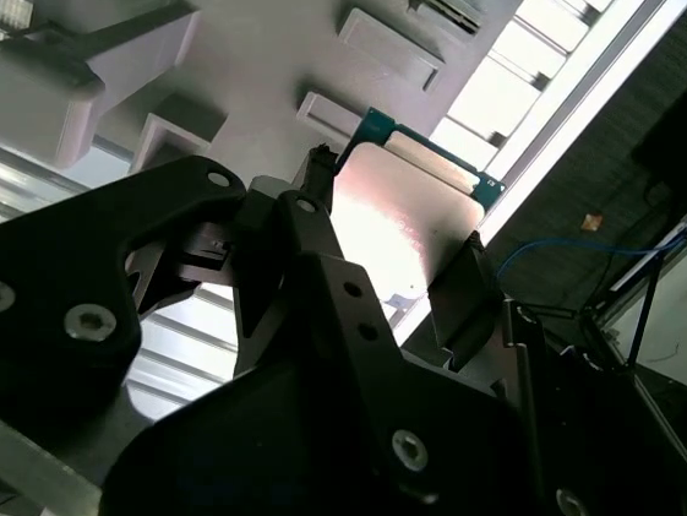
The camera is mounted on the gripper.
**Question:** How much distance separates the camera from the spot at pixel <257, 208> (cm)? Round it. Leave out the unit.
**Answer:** 12

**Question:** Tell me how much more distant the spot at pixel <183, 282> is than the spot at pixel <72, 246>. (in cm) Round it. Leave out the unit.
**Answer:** 4

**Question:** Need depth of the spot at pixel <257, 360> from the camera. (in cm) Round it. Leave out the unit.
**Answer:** 10

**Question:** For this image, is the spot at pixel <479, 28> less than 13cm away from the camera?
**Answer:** No

